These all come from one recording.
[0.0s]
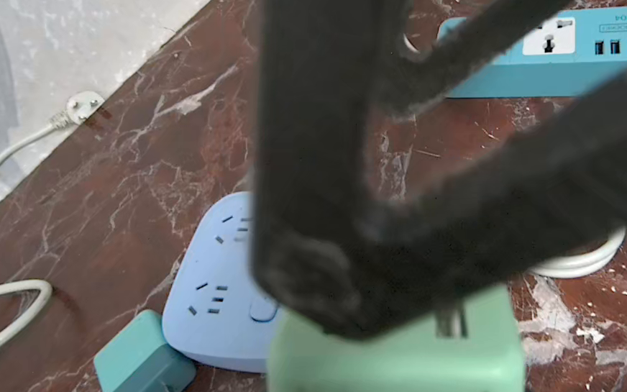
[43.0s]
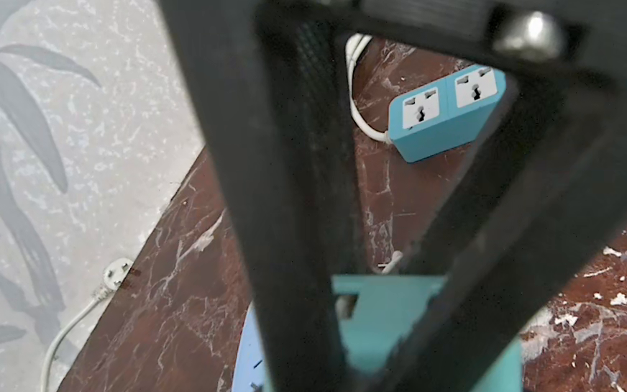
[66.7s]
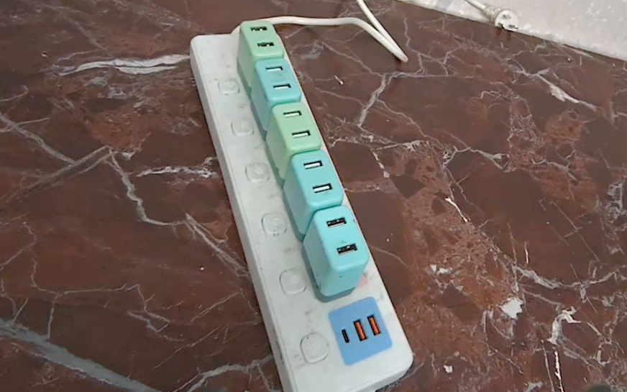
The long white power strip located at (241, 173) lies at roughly 372 millimetres from the camera.
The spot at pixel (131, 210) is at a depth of 378 millimetres.
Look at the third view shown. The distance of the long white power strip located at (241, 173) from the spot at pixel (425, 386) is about 192 millimetres.
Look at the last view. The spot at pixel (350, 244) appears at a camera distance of 303 millimetres.
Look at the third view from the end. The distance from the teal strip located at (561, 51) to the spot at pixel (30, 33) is 471 millimetres.
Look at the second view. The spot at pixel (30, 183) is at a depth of 567 millimetres.
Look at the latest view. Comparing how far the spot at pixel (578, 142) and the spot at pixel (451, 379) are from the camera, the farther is the spot at pixel (578, 142).
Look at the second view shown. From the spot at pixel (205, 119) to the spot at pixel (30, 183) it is 582 millimetres.
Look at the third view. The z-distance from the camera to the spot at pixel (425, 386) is 341 millimetres.
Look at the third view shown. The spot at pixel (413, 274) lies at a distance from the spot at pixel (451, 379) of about 77 millimetres.
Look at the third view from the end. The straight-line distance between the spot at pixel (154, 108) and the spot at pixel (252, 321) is 266 millimetres.
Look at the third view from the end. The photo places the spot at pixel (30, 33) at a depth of 496 millimetres.
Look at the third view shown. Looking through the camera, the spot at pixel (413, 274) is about 385 millimetres away.
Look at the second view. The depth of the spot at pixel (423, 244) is 98 millimetres.
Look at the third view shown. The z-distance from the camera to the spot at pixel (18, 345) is 323 millimetres.
